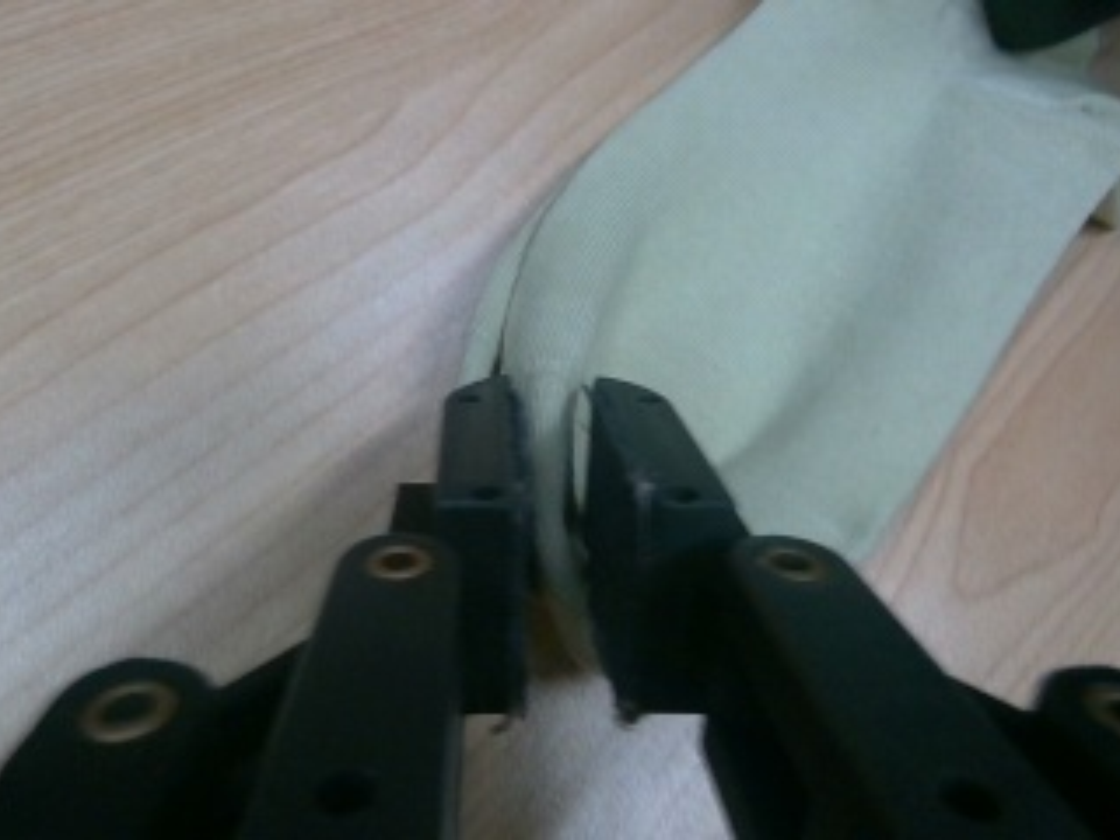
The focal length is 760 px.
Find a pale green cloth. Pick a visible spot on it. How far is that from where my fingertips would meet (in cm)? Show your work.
Where the fingertips would meet: pixel (544, 471), depth ≈ 11.4 cm
Pale green cloth: pixel (785, 257), depth ≈ 13.0 cm
Forward = object depth - fingertip depth = 13.0 - 11.4 = 1.6 cm
Right of the fingertips ≈ 4.3 cm
Down from the fingertips ≈ -3.6 cm
Straight-line distance = √(forward² + right² + down²) = √(1.6² + 4.3² + (-3.6)²) = 5.8 cm
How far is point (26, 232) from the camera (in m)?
0.120
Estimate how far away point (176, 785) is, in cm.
5.3
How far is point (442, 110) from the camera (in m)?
0.146
